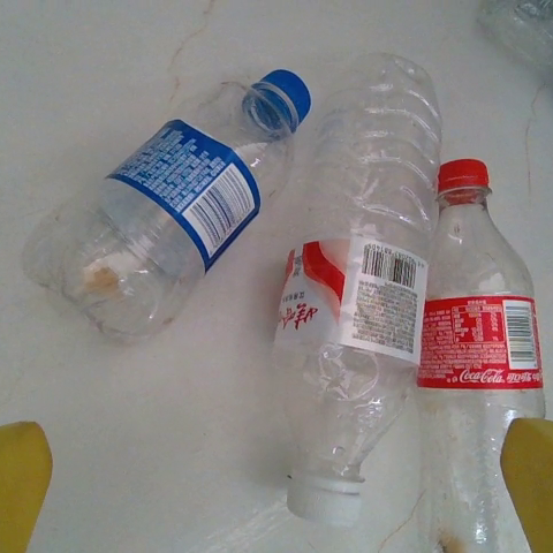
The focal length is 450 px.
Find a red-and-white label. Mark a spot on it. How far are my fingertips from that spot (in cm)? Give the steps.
Where the fingertips would meet: at (274, 444), depth ≈ 9.4 cm
Red-and-white label: at (479, 340), depth ≈ 22.0 cm
Ahead = object depth - fingertip depth = 22.0 - 9.4 = 12.6 cm
Right of the fingertips ≈ 10.2 cm
Down from the fingertips ≈ -0.3 cm
Total distance = √(ahead² + right² + down²) = √(12.6² + 10.2² + (-0.3)²) = 16.2 cm
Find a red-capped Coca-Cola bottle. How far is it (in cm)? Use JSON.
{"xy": [479, 380], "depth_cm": 21.7}
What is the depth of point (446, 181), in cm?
26.0
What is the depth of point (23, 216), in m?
0.203
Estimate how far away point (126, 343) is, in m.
0.209
